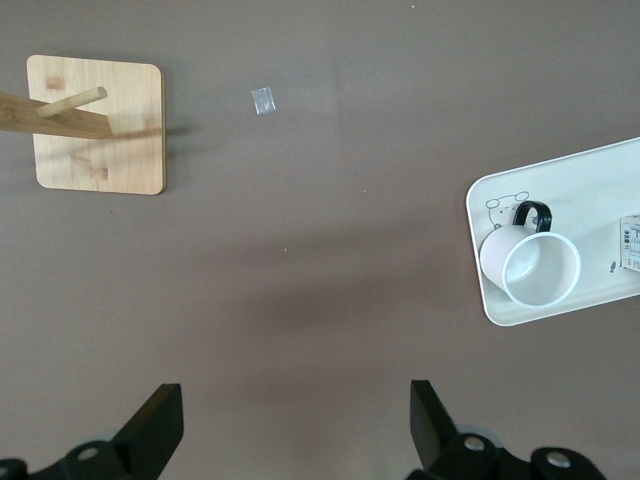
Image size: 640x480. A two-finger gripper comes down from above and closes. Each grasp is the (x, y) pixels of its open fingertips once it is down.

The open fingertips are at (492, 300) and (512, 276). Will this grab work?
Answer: Yes

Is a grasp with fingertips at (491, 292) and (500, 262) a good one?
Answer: No

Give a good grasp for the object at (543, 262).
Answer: [[476, 273], [513, 261]]

